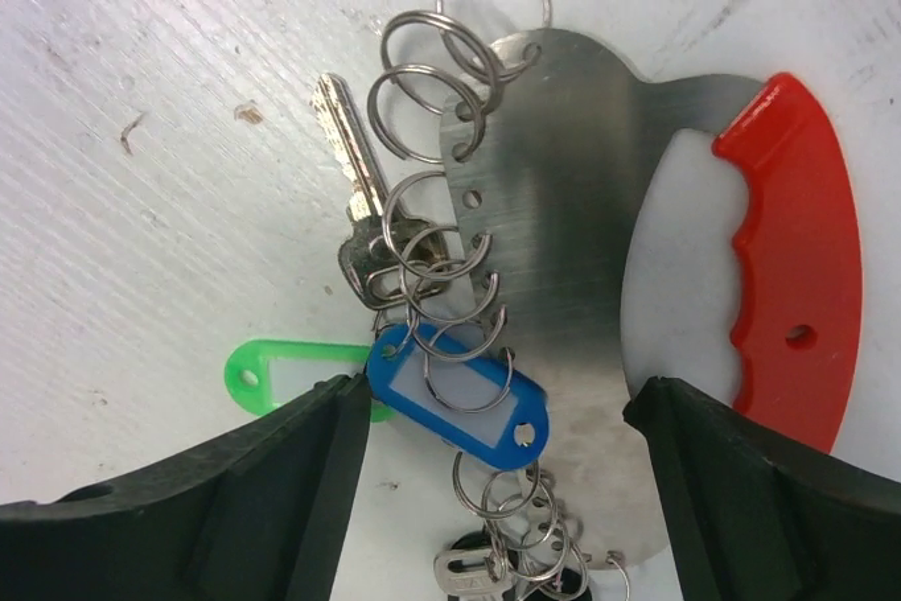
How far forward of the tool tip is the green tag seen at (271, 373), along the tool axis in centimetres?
0.5
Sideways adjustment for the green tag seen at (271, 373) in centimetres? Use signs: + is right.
-6.3
